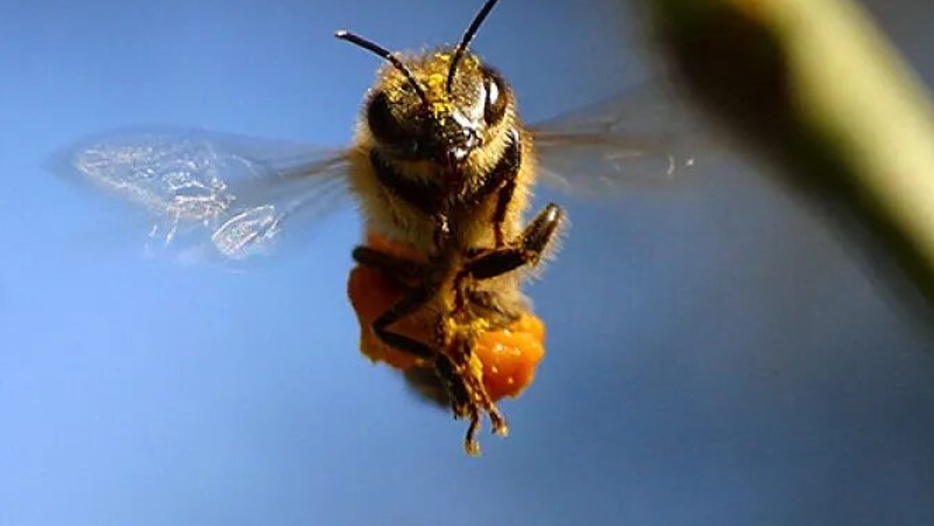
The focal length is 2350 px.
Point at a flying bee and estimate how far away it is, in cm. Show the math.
Pixel: (412, 210)
Endpoints: (70, 163), (690, 163)
Size in the image = 690 - 70 = 620 px
Physical size ≈ 1.7 cm
Depth = focal length * physical size / size in the image = 2350 * 1.7 / 620 = 6.4 cm
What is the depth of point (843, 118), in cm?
4.4
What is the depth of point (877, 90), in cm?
4.5
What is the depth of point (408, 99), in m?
0.06
